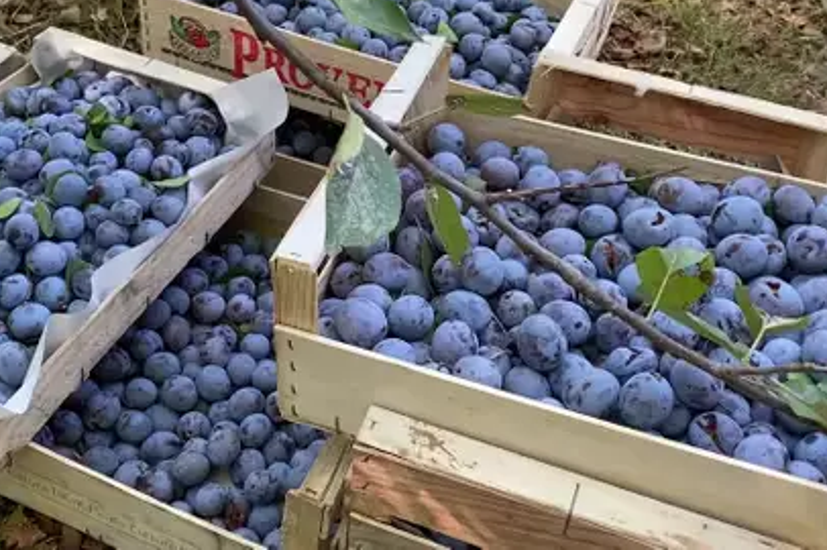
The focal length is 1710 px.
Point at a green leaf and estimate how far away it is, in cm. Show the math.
Location: (361, 190)
Endpoints: (359, 245), (361, 121)
Size in the image = √((361 − 359)² + (245 − 121)²) = 124 px
Actual size ≈ 6.3 cm
Depth = focal length × actual size ÷ size in the image = 1710 × 6.3 ÷ 124 = 86.9 cm
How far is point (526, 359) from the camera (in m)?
1.27
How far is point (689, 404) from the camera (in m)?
1.24
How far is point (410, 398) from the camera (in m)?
1.24
